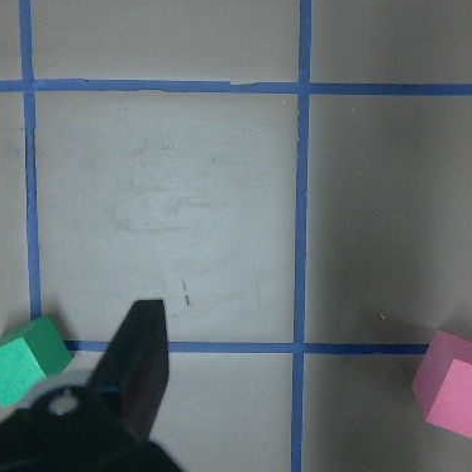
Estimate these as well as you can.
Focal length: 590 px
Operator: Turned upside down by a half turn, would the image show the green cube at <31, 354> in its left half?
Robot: no
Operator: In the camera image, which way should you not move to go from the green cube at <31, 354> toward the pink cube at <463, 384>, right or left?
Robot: left
